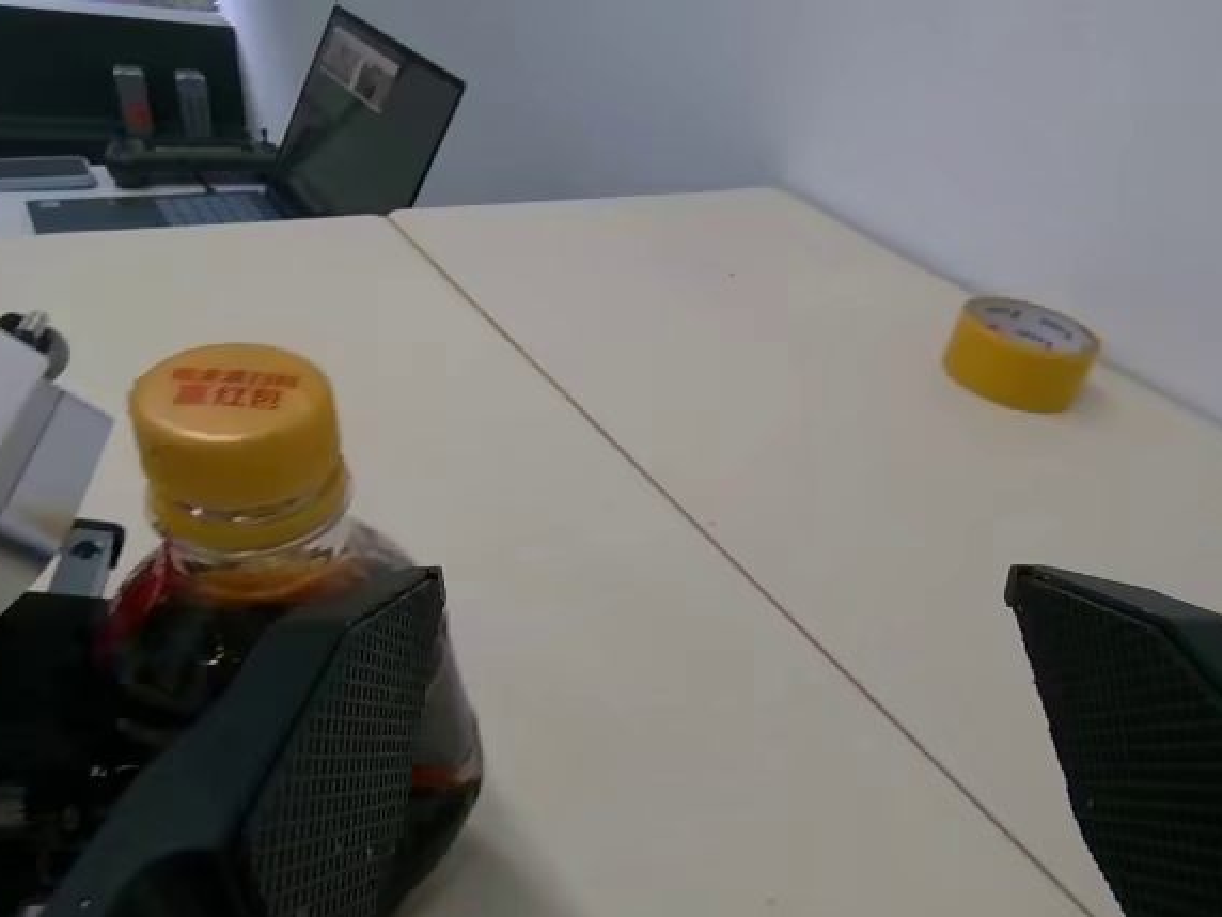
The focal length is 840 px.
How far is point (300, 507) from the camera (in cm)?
13.0
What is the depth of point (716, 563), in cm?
36.5
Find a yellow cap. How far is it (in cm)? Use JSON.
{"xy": [236, 422], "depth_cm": 12.0}
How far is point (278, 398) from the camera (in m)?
0.126
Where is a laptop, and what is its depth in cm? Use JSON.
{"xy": [379, 105], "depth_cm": 90.9}
